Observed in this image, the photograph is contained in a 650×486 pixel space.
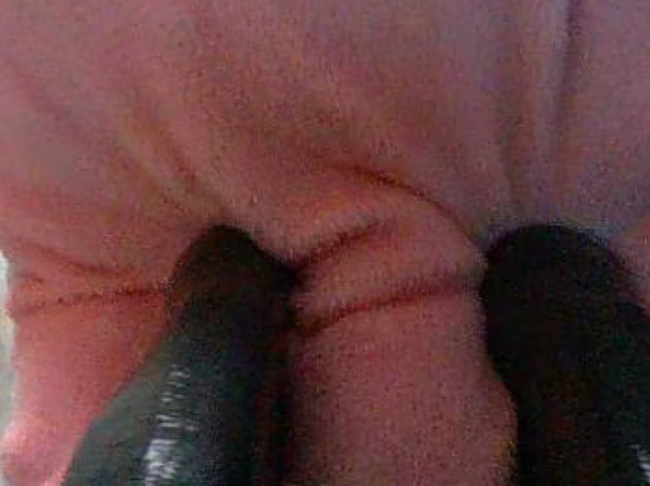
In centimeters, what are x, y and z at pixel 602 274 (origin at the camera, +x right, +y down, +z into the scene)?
(2.9, 0.3, 7.8)

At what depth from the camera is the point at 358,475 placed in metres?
0.07

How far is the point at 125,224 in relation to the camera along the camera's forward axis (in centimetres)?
9.8

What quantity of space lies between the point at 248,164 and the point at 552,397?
3.9 cm

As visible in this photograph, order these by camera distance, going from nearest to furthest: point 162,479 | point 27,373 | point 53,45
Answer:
point 162,479
point 53,45
point 27,373

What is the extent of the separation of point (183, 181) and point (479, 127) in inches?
1.34

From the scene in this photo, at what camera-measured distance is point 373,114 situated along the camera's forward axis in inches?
3.06

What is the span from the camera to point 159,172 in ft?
0.29

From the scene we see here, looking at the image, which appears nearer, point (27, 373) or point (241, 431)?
point (241, 431)

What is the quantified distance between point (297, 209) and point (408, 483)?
1.23 inches

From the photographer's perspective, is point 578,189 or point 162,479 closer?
point 162,479

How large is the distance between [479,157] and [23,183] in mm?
60

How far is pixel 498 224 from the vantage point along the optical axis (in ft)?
0.29

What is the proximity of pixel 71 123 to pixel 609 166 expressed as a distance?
0.202 feet

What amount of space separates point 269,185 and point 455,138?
21 millimetres

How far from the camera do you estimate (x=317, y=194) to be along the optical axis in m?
0.08

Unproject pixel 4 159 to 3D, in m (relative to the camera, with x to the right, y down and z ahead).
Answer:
(-0.042, -0.011, 0.100)

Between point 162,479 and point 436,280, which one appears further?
point 436,280

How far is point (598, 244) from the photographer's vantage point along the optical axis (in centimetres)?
8.5

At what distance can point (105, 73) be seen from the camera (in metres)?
0.08

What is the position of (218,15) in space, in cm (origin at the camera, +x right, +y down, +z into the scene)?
(-1.0, -2.2, 7.2)

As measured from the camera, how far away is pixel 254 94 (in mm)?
76

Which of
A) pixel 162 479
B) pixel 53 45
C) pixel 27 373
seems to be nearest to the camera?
pixel 162 479
